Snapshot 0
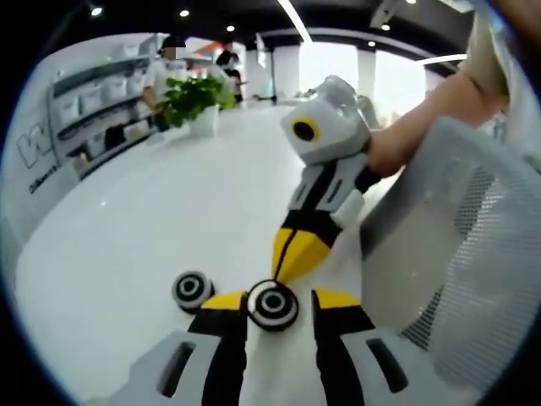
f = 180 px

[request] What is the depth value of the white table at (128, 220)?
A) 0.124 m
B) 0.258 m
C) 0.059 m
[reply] B
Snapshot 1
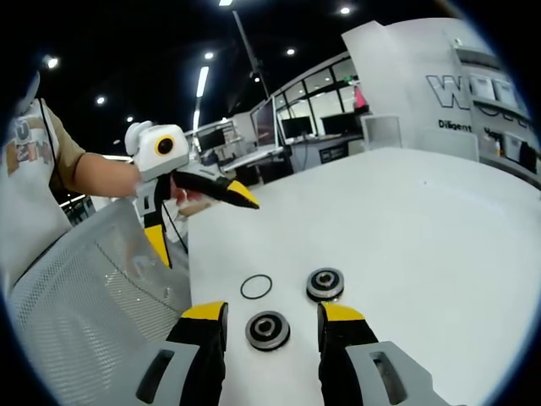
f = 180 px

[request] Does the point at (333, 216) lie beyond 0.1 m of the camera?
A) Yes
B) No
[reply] A
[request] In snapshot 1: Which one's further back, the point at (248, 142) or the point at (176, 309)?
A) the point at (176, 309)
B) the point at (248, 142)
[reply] B
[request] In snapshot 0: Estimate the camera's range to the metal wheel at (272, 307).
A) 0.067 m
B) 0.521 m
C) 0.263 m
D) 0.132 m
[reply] D
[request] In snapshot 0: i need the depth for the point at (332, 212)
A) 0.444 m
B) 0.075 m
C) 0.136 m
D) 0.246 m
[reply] C
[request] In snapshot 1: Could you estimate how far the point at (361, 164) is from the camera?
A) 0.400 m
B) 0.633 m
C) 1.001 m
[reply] B
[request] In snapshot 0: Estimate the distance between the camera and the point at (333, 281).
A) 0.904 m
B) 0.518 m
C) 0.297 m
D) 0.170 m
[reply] D
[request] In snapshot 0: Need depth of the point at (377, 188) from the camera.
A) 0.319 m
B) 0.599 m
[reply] A
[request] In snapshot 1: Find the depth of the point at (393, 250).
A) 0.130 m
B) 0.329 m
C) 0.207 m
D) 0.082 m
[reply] C
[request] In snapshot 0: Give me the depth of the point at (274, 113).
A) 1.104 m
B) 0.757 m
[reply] A
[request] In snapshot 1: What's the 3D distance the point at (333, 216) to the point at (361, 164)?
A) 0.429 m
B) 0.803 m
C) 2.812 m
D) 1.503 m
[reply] A
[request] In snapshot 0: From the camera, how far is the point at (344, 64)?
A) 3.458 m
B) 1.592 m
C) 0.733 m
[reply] A
